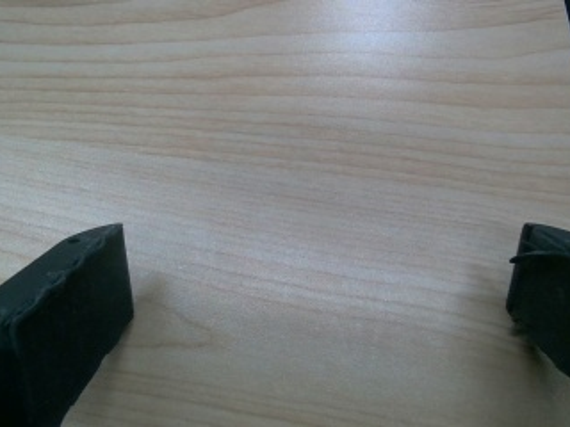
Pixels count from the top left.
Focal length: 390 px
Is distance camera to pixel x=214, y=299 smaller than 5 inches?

Yep

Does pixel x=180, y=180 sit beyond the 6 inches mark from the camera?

Nope

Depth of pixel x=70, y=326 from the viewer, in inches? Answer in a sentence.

The distance from the camera to pixel x=70, y=326 comes out to 2.6 inches.

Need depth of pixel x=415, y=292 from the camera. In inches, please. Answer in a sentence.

The distance from the camera to pixel x=415, y=292 is 3.9 inches.

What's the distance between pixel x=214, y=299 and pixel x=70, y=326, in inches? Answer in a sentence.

In the real scene, pixel x=214, y=299 and pixel x=70, y=326 are separated by 1.5 inches, point to point.

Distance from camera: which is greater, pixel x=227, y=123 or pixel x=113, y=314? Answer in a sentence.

Depth comparison of pixel x=227, y=123 and pixel x=113, y=314: the farther is pixel x=227, y=123.

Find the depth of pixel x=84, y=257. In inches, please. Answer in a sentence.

The scene depth at pixel x=84, y=257 is 2.7 inches.

